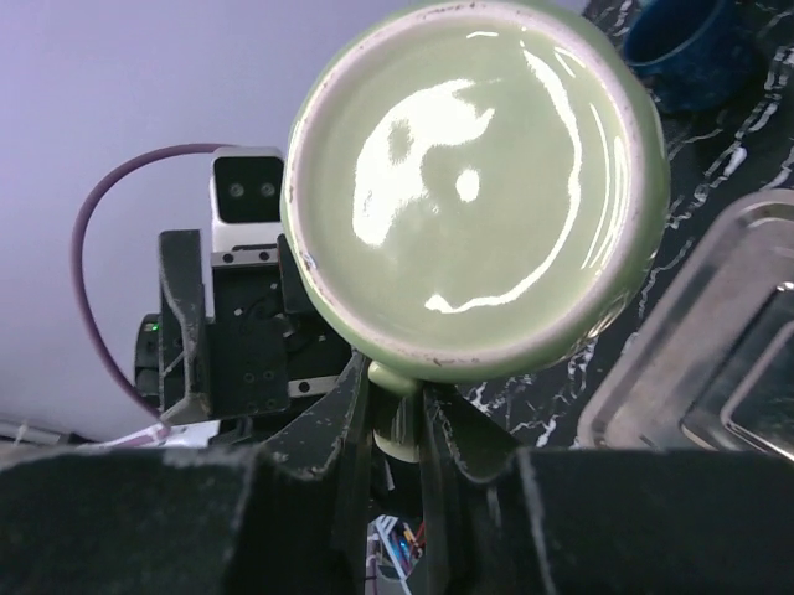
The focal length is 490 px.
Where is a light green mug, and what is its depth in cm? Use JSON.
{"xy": [475, 195], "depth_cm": 9.1}
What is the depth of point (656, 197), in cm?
8.2
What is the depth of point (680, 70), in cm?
41.3
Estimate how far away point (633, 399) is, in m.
0.399
